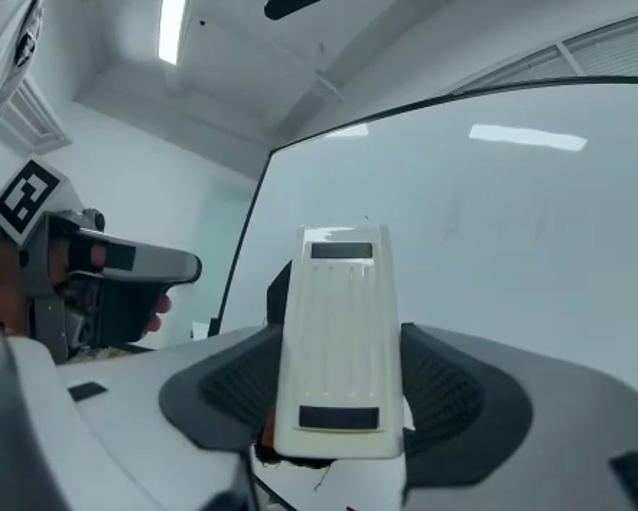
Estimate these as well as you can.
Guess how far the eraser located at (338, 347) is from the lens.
In this image, the depth of the eraser located at (338, 347) is roughly 9.1 centimetres.

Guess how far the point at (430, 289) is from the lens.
In this image, the depth of the point at (430, 289) is roughly 29.3 centimetres.

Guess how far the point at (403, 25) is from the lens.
In this image, the depth of the point at (403, 25) is roughly 120.0 centimetres.

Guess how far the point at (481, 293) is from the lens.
In this image, the depth of the point at (481, 293) is roughly 24.7 centimetres.

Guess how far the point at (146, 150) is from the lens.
In this image, the depth of the point at (146, 150) is roughly 209.6 centimetres.

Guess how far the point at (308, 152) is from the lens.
In this image, the depth of the point at (308, 152) is roughly 57.4 centimetres.

